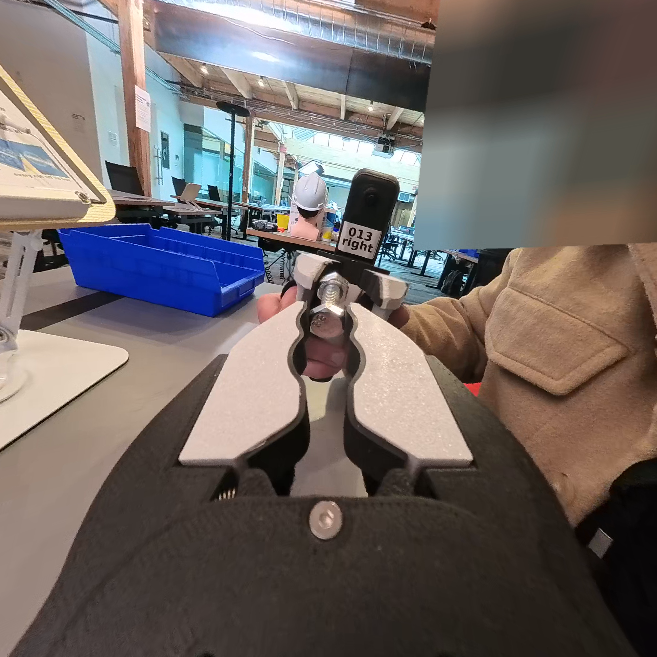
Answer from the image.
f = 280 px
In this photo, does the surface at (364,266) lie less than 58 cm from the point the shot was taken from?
yes
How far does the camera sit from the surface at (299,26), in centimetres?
288.1 cm
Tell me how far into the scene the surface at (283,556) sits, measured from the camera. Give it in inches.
1.8 in
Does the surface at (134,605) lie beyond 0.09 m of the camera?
no
